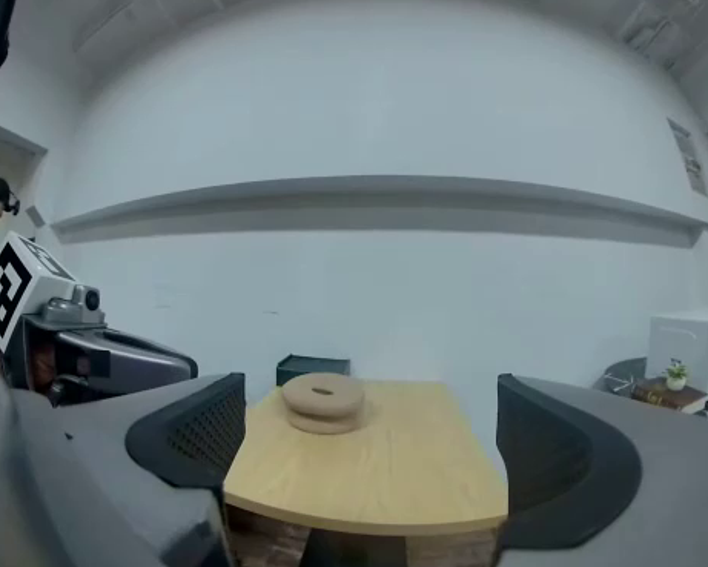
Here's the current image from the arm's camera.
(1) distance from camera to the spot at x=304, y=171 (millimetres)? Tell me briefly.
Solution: The spot at x=304, y=171 sits 765 mm from the camera.
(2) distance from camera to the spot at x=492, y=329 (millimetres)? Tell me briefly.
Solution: The spot at x=492, y=329 sits 822 mm from the camera.
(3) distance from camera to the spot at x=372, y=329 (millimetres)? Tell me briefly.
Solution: The spot at x=372, y=329 sits 885 mm from the camera.
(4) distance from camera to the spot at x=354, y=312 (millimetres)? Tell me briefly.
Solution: The spot at x=354, y=312 sits 896 mm from the camera.
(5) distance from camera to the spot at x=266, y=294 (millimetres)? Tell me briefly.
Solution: The spot at x=266, y=294 sits 943 mm from the camera.
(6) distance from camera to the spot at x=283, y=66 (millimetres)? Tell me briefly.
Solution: The spot at x=283, y=66 sits 793 mm from the camera.
